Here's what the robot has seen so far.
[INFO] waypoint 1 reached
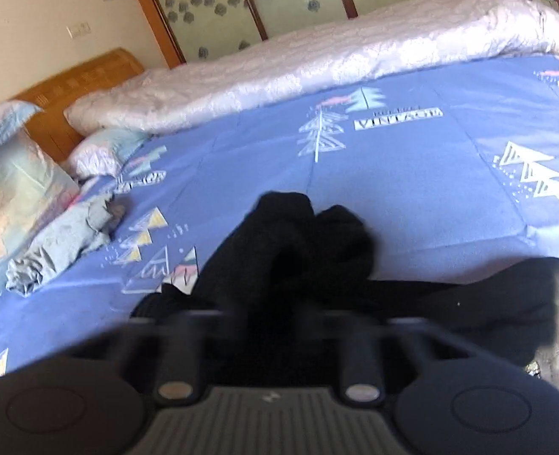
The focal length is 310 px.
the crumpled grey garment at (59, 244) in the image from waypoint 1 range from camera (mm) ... 444
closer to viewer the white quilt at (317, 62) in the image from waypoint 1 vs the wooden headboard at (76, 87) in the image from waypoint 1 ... white quilt
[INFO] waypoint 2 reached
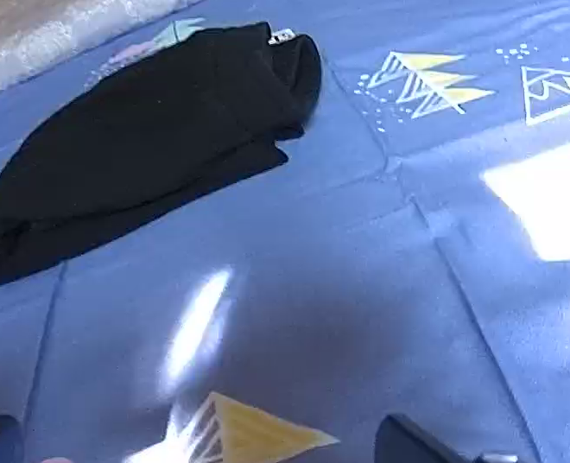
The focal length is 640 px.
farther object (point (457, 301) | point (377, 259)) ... point (377, 259)
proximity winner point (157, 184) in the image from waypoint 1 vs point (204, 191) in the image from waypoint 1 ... point (204, 191) in the image from waypoint 1
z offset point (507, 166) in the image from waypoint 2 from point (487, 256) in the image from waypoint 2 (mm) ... 51
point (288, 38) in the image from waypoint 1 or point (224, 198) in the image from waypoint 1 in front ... point (224, 198) in the image from waypoint 1
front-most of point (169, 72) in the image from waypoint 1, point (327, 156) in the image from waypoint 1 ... point (327, 156) in the image from waypoint 1
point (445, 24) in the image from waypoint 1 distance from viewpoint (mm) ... 599
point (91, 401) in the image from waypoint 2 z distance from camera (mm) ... 298
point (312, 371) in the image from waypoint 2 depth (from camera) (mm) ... 268
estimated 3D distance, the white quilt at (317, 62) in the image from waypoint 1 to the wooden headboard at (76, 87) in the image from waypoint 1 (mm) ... 1038
